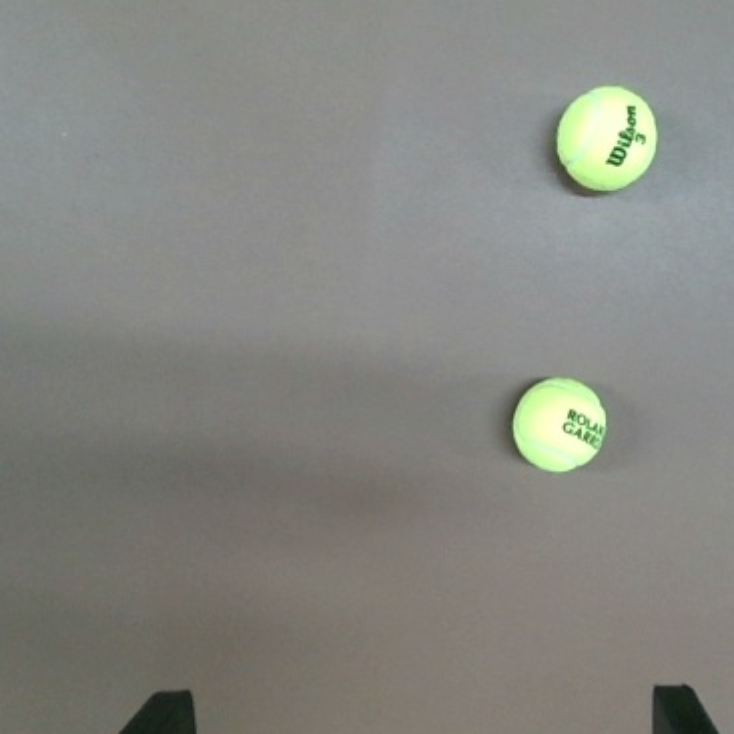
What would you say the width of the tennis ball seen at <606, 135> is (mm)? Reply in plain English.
Probably around 66 millimeters.
